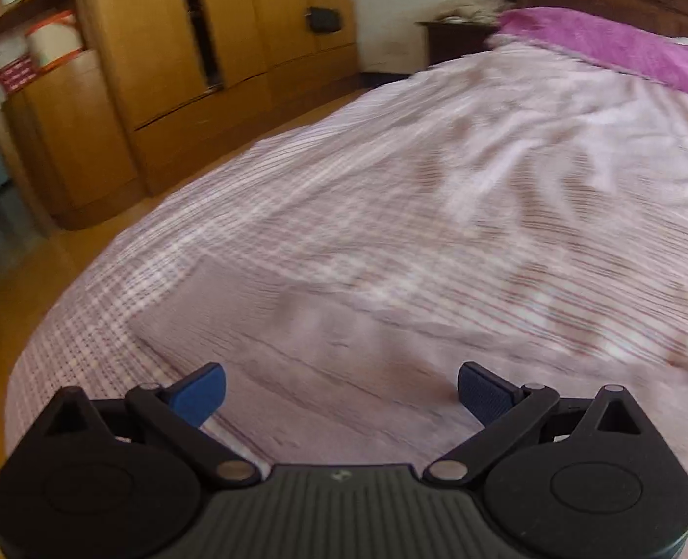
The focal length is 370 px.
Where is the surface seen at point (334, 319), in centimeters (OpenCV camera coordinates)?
(-0.5, 2.2, 19.8)

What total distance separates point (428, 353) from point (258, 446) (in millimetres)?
93

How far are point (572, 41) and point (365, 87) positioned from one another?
1.655 m

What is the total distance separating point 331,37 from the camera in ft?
6.222

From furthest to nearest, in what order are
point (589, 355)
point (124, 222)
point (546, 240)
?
point (124, 222)
point (546, 240)
point (589, 355)

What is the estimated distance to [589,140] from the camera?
14.18 inches

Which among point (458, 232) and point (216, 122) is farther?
point (216, 122)

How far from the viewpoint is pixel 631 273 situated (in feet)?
0.620

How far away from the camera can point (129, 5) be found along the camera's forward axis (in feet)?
3.202

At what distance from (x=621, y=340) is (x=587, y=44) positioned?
1.261 m

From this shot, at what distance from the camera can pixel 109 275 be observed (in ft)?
0.825

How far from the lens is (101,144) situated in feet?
4.172

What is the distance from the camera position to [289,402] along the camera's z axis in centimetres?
16.2

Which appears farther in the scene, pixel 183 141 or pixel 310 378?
pixel 183 141

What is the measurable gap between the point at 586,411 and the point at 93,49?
177.8 cm

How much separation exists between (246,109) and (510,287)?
183.9 centimetres

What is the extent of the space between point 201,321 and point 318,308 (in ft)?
0.236

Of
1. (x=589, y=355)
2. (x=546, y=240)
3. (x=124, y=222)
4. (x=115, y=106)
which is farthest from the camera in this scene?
(x=124, y=222)

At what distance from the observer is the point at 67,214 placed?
4.582ft

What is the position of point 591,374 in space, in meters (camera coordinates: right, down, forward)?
(0.125, 0.048, 0.148)

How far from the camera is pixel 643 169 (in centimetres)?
30.3

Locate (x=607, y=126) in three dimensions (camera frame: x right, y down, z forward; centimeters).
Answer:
(40.0, -23.1, 40.7)

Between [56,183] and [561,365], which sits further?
[56,183]
